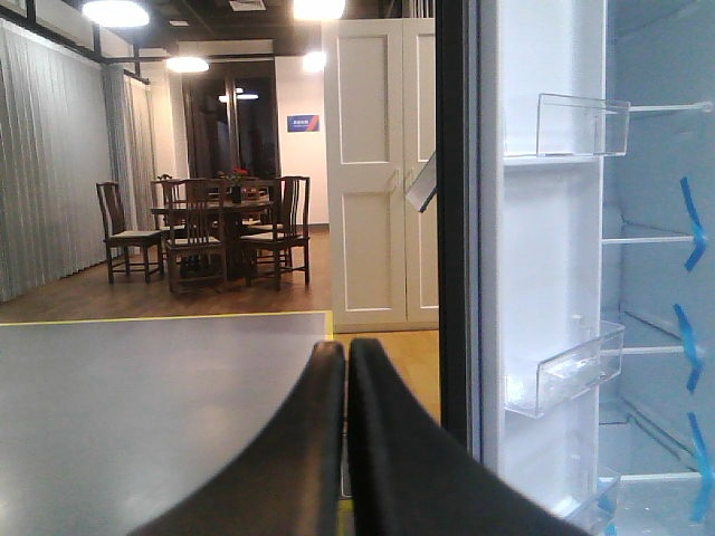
what depth is the spot at pixel (472, 207) at
Reply in plain English.
Maybe 0.760 m.
Does the spot at pixel (467, 430) fall at a range of less than 2 m from the camera? Reply YES or NO.
YES
distance from camera to the spot at pixel (655, 442)? Reply in plain English.
1.028 m.
